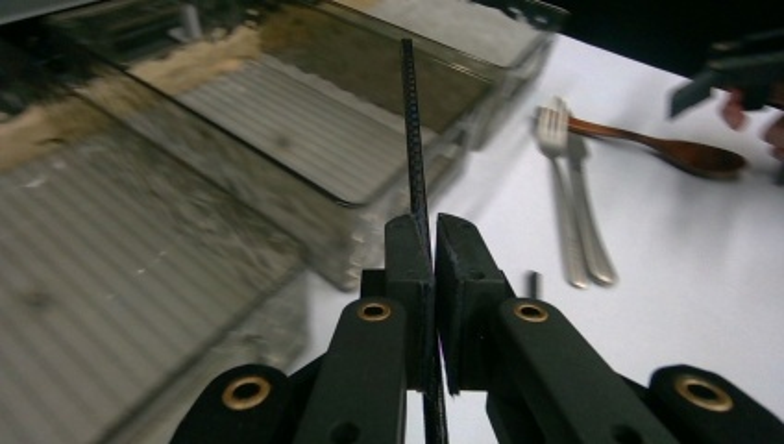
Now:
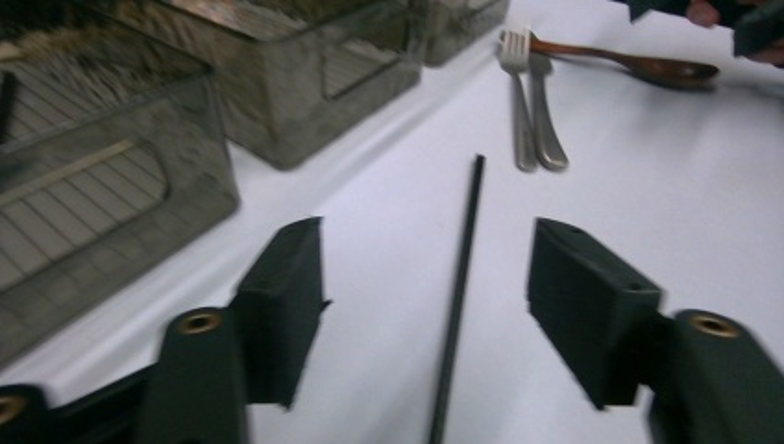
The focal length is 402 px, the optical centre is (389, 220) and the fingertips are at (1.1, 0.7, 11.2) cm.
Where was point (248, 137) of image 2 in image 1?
[319, 265]
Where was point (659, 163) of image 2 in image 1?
[696, 270]
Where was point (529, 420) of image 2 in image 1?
out of view
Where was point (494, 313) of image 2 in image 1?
out of view
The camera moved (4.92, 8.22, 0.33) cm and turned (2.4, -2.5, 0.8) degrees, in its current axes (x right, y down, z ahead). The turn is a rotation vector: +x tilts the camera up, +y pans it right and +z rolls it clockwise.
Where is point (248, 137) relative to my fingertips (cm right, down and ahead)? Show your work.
Match in image 1: (319, 265)
Lens distortion: small
With the camera's turn undone = (319, 265) rotated by (-2.4, 2.5, -0.8) degrees = (337, 283)
Disparity in y = 283 - 137 = 146 px
Pixels from centre = 283 - 220 = 63 px
Depth = (focal length * move down - pixels from centre * move ahead) / disparity = (402 * 8.22 - 63 * 0.33) / 146 = (3304.44 - 20.79) / 146 = 3283.65 / 146 = 22.5 cm
Right of the camera = (x - centre x) * depth / focal length = (248 - 389) * 22.5 / 402 = -7.9 cm
Down from the camera = (y - centre y) * depth / focal length = (137 - 220) * 22.5 / 402 = -4.6 cm
Offset = (right, down, depth) - fingertips = (-7.9, -4.6, 22.5) - (1.1, 0.7, 11.2) = (-9.0, -5.3, 11.3) cm
Is that point where the fingertips would close? no
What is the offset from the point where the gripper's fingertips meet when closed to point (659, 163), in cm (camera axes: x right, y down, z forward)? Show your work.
Match in image 1: (696, 270)
Lens distortion: small
With the camera's turn undone = (696, 270) rotated by (-2.4, 2.5, -0.8) degrees = (728, 285)
Disparity in y = 285 - 163 = 122 px
Pixels from centre = 285 - 220 = 65 px
Depth = (focal length * move down - pixels from centre * move ahead) / disparity = (402 * 8.22 - 65 * 0.33) / 122 = (3304.44 - 21.45) / 122 = 3282.99 / 122 = 26.9 cm
Right of the camera ≈ 18.2 cm
Down from the camera ≈ -3.9 cm
Offset = (right, down, depth) - fingertips = (18.2, -3.9, 26.9) - (1.1, 0.7, 11.2) = (17.1, -4.6, 15.7) cm
Is that point where the fingertips would close? no
